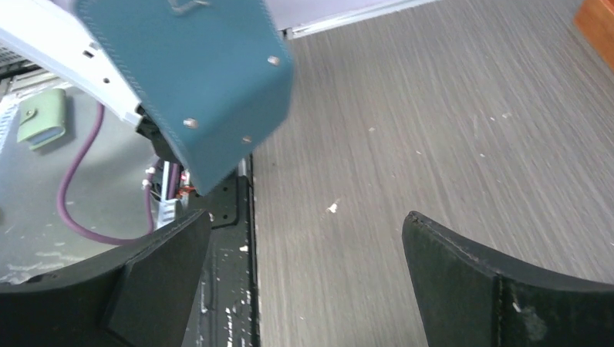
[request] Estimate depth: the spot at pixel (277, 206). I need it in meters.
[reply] Approx. 0.425 m.
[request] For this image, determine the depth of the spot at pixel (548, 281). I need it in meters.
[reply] Approx. 0.068 m.
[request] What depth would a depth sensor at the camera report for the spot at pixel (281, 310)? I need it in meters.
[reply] Approx. 0.363 m.
